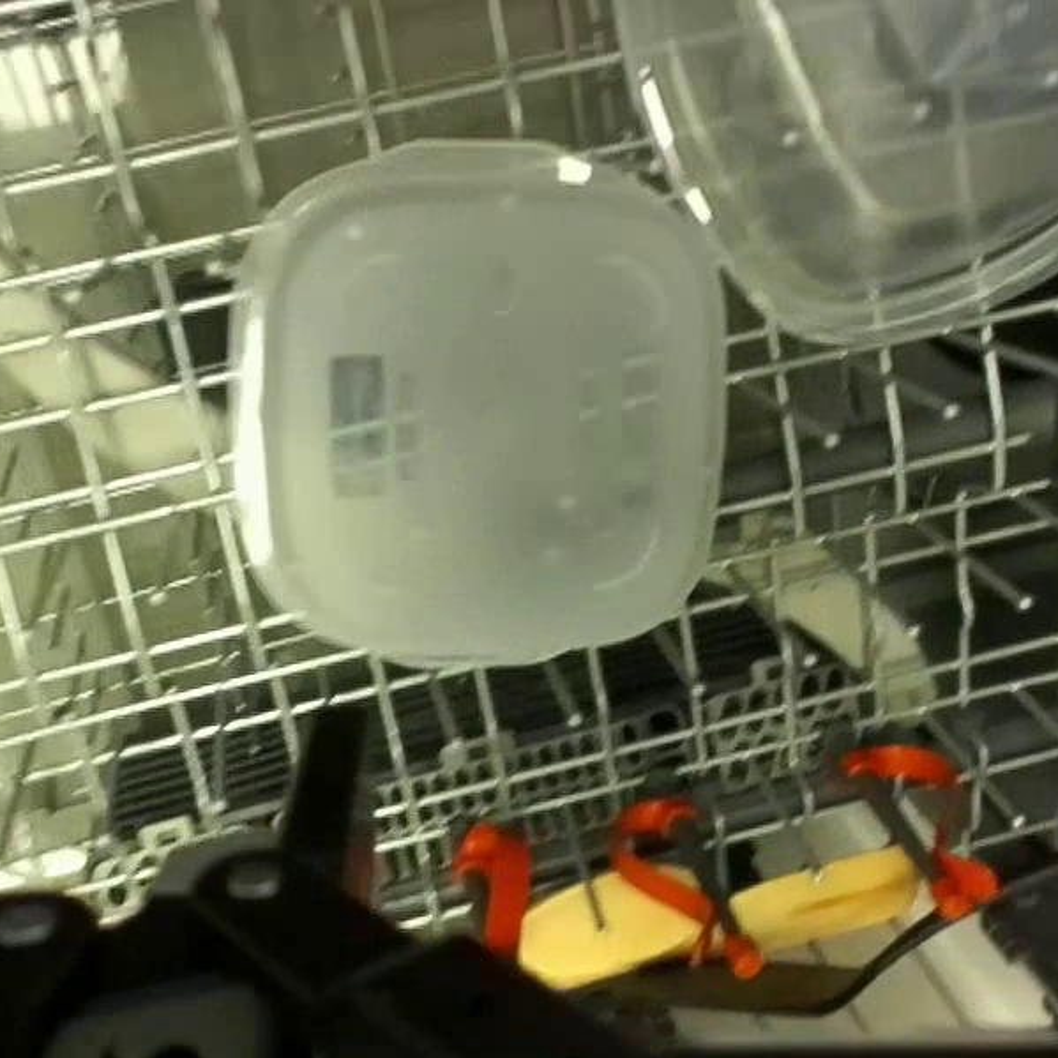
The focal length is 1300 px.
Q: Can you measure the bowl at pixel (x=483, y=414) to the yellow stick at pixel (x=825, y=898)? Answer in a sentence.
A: As the crow flies, the bowl to the yellow stick is 30.2 cm.
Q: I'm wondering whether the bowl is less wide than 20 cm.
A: yes
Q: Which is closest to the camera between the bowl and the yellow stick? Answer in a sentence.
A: In the comparison between the bowl and the yellow stick, the closer to the camera is the bowl.
